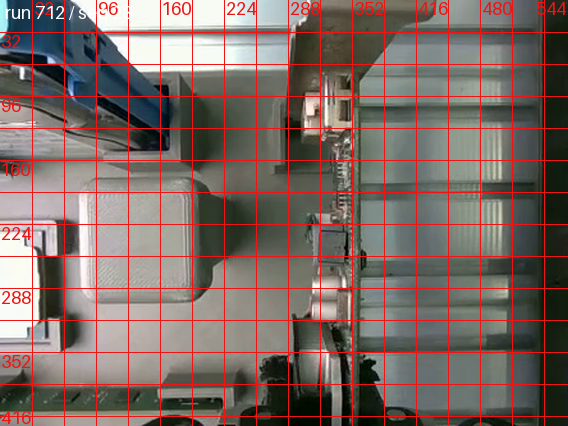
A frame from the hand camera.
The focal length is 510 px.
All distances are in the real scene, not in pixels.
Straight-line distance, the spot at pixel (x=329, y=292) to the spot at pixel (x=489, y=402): 0.167 metres.
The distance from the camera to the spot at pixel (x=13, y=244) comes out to 0.239 metres.
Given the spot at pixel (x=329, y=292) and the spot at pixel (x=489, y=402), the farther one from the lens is the spot at pixel (x=489, y=402).
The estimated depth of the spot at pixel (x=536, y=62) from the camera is 0.248 metres.
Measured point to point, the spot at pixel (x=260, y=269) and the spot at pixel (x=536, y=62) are 0.171 metres apart.
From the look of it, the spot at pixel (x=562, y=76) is 0.240 metres from the camera.
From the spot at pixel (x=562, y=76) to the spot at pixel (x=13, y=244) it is 0.274 metres.
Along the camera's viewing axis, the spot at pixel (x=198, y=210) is 0.116 metres out.
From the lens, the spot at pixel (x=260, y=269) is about 0.254 metres away.
